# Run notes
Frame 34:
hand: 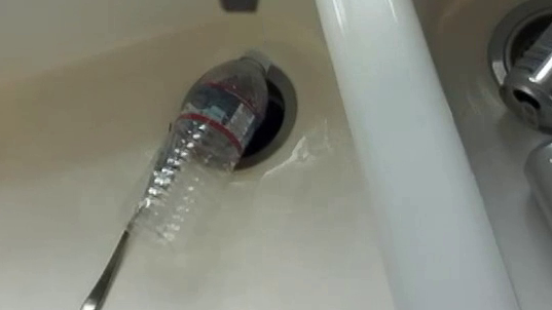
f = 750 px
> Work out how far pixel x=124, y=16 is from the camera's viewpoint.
0.361 m
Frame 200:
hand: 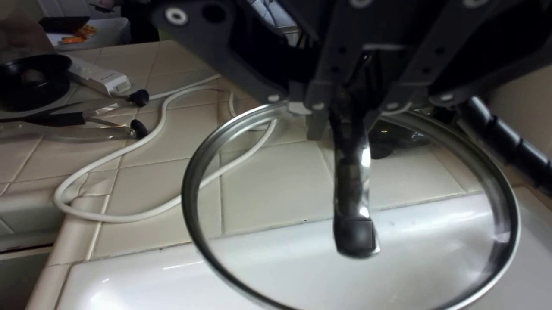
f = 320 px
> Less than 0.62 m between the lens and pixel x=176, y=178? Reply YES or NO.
YES
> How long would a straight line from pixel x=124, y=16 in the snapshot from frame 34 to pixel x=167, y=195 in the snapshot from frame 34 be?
0.091 m
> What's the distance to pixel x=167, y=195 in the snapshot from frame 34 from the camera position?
0.333 m
